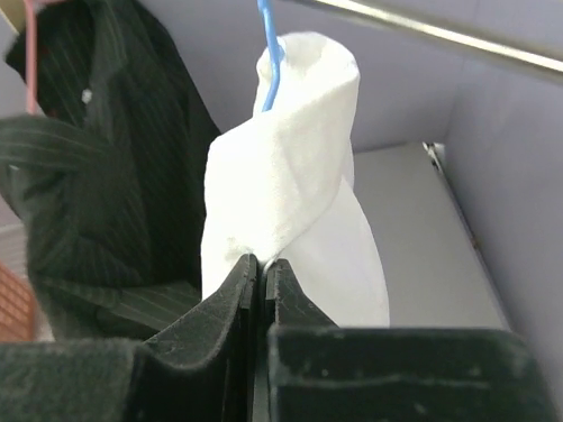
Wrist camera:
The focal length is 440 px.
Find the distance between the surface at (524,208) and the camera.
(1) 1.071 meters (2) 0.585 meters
2
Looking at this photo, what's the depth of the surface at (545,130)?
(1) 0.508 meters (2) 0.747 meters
1
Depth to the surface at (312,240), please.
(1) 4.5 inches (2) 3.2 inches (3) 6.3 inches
3
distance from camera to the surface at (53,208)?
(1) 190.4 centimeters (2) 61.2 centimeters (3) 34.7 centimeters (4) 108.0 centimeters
3
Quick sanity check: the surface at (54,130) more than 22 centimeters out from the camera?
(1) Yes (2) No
1
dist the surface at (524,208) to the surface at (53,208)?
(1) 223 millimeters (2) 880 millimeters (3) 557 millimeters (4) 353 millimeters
3
